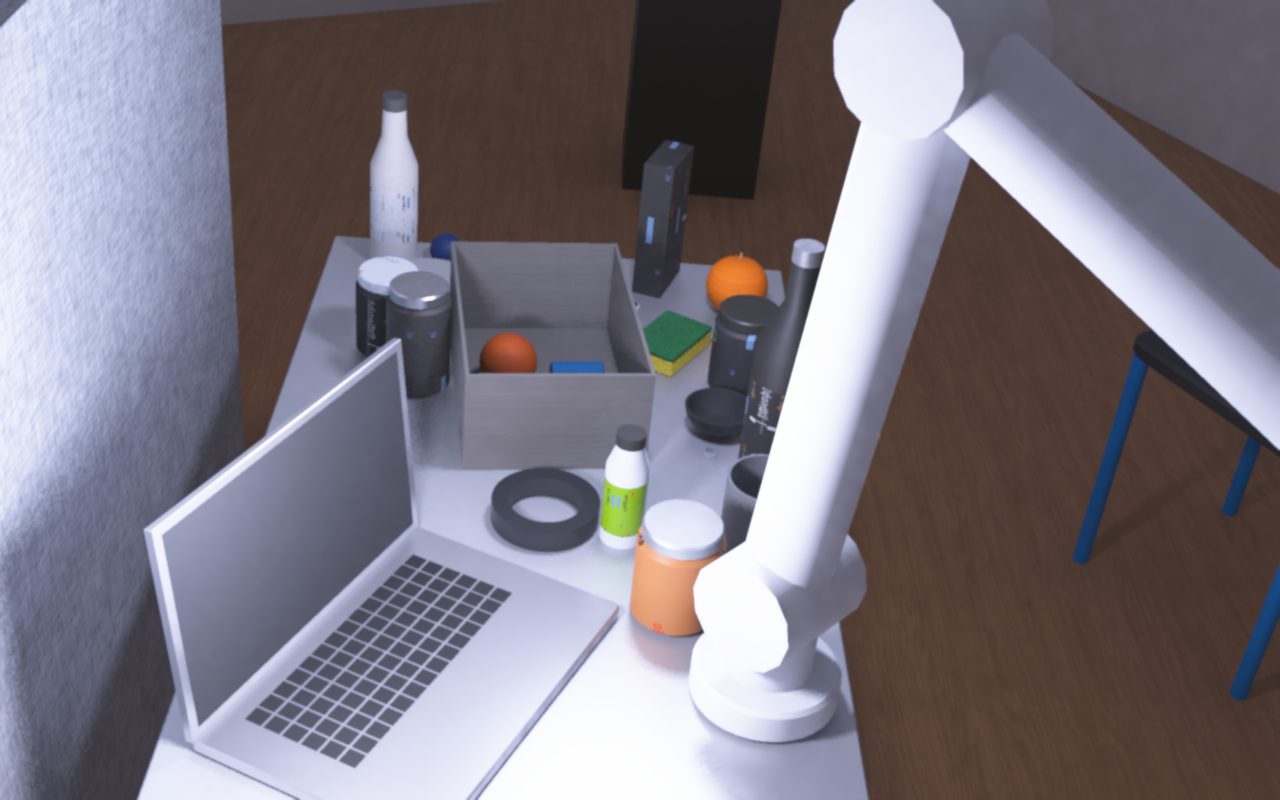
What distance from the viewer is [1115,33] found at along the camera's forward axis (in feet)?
15.587

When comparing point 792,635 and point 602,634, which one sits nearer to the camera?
point 792,635

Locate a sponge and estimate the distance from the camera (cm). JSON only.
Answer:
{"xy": [675, 341], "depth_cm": 191.1}

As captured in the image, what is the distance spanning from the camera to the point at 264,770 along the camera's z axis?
129.4 centimetres

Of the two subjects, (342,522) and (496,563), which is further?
(496,563)

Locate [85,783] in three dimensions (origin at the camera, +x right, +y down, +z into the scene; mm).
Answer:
(-570, 394, 1620)

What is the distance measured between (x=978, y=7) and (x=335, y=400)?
2.192ft

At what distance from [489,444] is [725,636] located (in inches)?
16.59

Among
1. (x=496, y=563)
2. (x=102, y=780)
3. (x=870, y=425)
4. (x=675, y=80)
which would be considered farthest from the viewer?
(x=675, y=80)

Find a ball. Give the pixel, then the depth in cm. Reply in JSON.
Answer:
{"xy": [508, 355], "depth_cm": 178.6}

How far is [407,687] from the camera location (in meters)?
1.389

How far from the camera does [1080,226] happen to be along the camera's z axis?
1.008 meters

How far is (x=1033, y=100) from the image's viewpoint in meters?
1.015

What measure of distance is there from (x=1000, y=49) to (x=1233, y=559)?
2.109 meters

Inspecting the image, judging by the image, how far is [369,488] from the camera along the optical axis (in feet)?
4.868

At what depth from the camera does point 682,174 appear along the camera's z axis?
1.999m

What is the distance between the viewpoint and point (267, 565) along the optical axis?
1358 millimetres

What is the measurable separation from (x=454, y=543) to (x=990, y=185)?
2.960 meters

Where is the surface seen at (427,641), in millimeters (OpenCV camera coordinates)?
(-194, 221, 1441)
